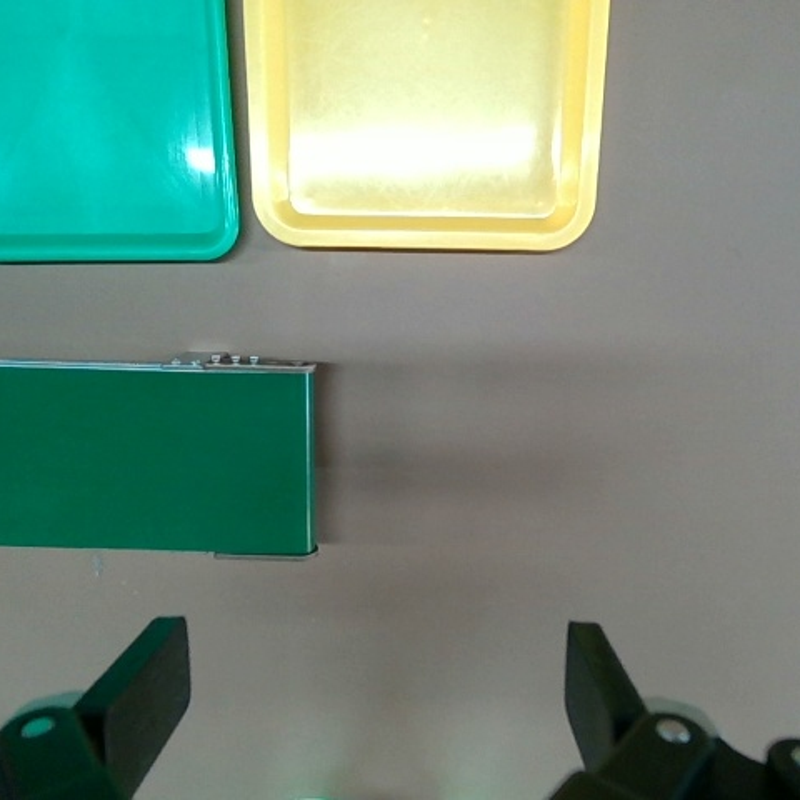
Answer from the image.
Calculate the end-effector-frame translation, excluding approach, that aligns the gripper with the yellow tray at x=419, y=124.
(a) 0.9 centimeters to the right, 23.8 centimeters up
(b) 0.9 centimeters to the right, 23.8 centimeters down
-> (a) 0.9 centimeters to the right, 23.8 centimeters up
Compute the distance along the gripper's forward axis from the finger tips to the yellow tray at x=419, y=124.
(a) 18.1 centimeters
(b) 37.4 centimeters
(c) 8.8 centimeters
-> (b) 37.4 centimeters
